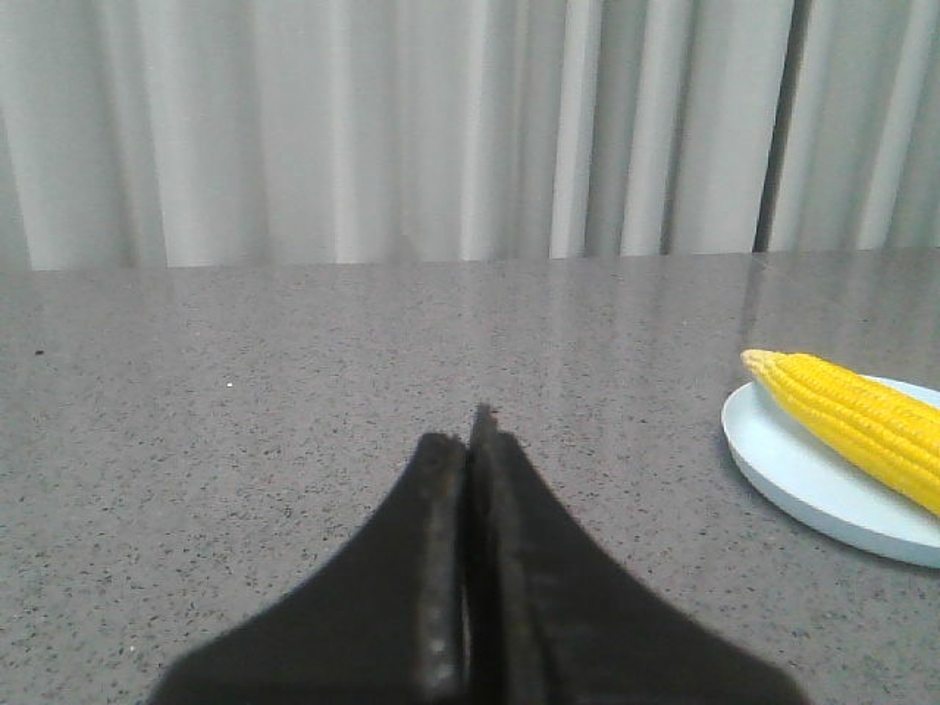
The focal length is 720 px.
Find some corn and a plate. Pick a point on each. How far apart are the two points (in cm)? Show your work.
Corn: at (883, 429), depth ≈ 39.1 cm
Plate: at (782, 458), depth ≈ 42.8 cm
Difference across the image ≈ 4.5 cm
Depth difference = 42.8 − 39.1 = 3.7 cm
Total distance = √(difference across the image² + depth difference²) = √(4.5² + 3.7²) = 5.8 cm
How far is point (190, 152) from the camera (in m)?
0.714
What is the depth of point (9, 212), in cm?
71.5
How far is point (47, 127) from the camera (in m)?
0.693
